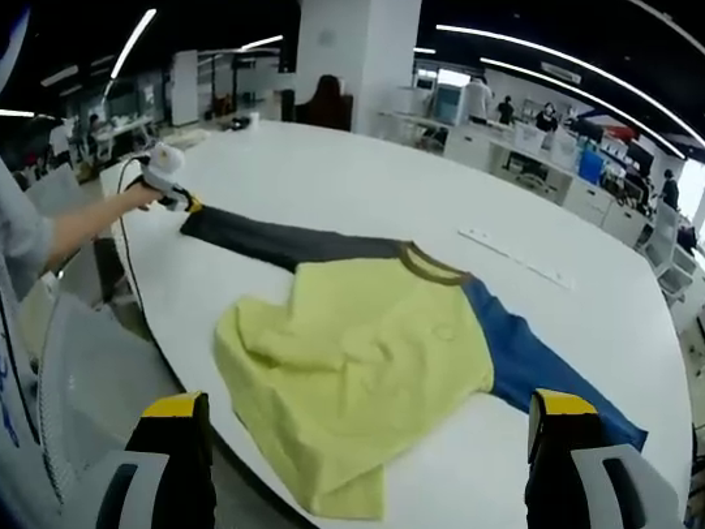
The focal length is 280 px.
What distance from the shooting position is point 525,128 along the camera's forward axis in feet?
5.80

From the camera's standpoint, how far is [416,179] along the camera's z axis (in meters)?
0.83

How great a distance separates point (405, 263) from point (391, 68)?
3.14m

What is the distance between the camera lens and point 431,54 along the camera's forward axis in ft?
16.20

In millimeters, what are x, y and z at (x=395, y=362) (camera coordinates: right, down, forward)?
(50, 117, 311)

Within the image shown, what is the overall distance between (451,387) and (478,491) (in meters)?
0.13

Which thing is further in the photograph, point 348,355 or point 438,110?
point 438,110

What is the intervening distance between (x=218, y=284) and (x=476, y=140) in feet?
7.79

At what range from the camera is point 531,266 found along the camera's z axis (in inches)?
19.71

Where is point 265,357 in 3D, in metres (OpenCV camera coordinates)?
(-0.104, 0.108, 0.300)

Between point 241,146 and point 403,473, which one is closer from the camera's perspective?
point 403,473

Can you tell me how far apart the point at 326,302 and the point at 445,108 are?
7.945 feet

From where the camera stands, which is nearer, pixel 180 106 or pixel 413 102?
pixel 413 102

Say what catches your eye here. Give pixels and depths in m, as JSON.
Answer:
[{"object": "thin white strip", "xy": [517, 259], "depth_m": 0.515}, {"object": "white pillar", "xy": [353, 41], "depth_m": 2.203}, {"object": "white table", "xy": [348, 164], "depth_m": 0.879}]

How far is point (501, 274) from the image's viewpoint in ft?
1.55

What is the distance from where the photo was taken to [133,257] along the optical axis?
440 millimetres

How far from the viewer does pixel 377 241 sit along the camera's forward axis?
0.51 meters

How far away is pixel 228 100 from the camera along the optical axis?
5.31 m
